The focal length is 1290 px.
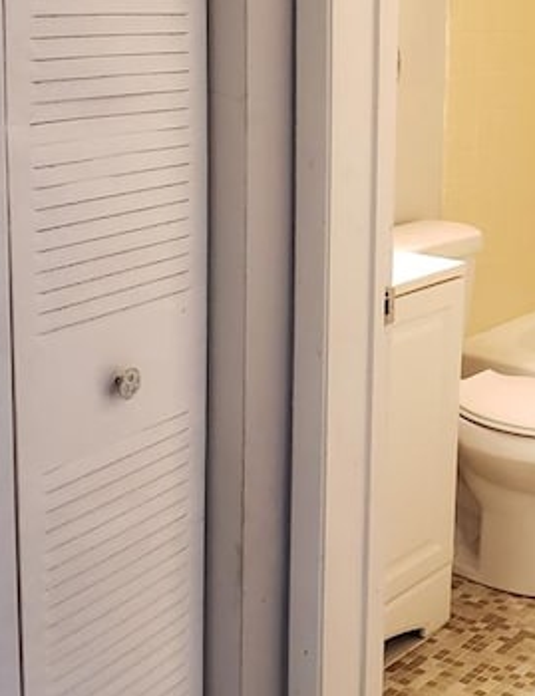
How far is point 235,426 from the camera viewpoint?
198 cm

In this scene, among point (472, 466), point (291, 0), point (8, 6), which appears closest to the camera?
point (8, 6)

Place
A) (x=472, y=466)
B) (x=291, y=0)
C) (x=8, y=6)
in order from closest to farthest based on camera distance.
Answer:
1. (x=8, y=6)
2. (x=291, y=0)
3. (x=472, y=466)

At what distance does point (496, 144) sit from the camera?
12.4 ft

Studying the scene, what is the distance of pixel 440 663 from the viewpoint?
2.99m

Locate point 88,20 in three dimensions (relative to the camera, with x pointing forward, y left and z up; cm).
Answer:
(163, 23, 42)

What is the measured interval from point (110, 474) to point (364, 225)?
1.77 ft

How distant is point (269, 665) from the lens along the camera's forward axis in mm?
2140

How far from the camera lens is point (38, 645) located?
178 centimetres

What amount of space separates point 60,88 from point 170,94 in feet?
0.68

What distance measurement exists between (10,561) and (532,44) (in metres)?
2.70

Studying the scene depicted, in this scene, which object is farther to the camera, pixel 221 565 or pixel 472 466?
pixel 472 466

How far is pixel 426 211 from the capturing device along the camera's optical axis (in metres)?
3.48

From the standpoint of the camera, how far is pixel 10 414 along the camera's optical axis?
1668 mm

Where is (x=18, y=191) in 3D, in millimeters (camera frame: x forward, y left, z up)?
(1606, 302, 193)

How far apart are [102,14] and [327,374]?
0.66 meters

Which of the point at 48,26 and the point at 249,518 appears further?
the point at 249,518

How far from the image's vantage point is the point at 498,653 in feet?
9.93

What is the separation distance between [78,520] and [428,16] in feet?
6.70

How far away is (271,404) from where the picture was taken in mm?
2017

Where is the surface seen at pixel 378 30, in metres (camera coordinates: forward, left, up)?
(1.94, -0.17, 0.49)

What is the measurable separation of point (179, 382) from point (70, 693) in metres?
0.44

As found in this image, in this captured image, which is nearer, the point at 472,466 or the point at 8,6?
the point at 8,6
